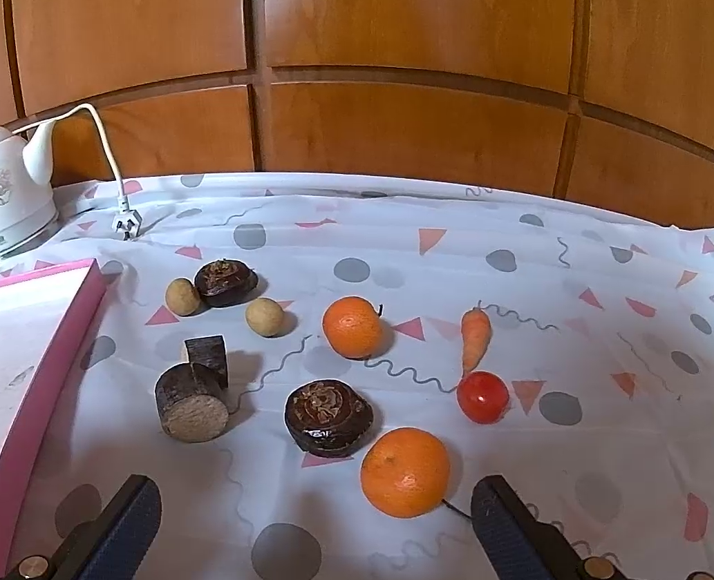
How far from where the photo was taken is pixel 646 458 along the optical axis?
201 mm

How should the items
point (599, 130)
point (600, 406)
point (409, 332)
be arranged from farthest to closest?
point (599, 130)
point (409, 332)
point (600, 406)

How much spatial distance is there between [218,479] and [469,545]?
122 mm

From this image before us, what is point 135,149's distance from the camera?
0.497m

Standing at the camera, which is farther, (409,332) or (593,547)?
(409,332)

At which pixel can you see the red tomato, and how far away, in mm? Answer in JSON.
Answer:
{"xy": [482, 397], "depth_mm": 220}

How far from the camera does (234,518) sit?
0.163 metres

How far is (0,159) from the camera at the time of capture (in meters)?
0.353

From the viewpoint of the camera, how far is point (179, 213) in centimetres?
46.9

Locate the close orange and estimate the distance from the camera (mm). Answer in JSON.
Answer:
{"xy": [406, 473], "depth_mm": 163}

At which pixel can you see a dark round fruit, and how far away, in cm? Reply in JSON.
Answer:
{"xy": [226, 283], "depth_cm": 30.1}

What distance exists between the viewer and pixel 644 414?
9.12 inches

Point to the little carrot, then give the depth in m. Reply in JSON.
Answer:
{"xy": [475, 335], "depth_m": 0.280}

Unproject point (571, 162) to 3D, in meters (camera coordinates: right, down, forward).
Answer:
(0.275, -0.171, 0.480)

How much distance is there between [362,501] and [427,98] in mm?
437

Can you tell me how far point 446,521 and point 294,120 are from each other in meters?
0.454

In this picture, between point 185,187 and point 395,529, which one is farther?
point 185,187

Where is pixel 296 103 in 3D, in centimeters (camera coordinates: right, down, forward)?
(-6.6, -22.5, 47.2)

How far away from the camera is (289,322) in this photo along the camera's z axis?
29.8 centimetres

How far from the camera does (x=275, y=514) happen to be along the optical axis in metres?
0.167

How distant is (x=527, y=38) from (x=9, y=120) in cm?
71.9
